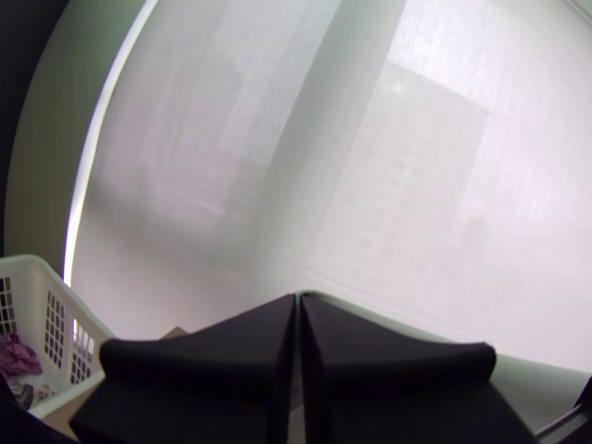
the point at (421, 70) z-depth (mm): 446
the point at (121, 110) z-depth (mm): 552
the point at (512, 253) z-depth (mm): 456
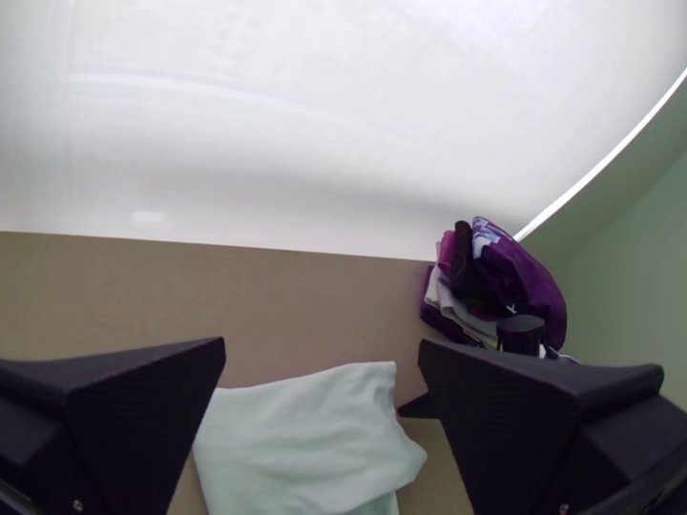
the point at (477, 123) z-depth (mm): 542
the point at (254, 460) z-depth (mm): 338
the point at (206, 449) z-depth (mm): 316
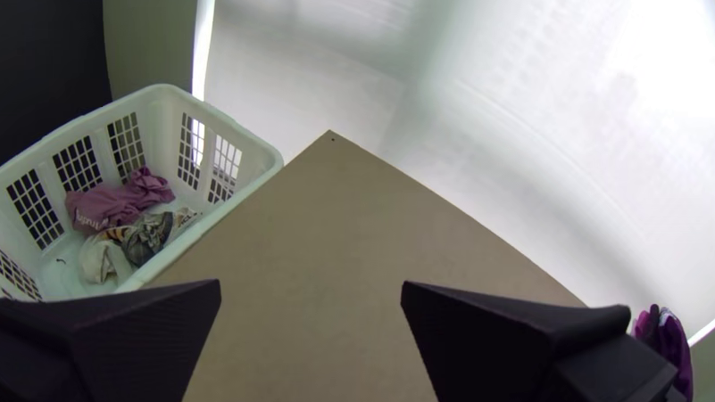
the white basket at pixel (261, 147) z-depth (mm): 544
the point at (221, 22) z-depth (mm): 607
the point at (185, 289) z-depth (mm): 74
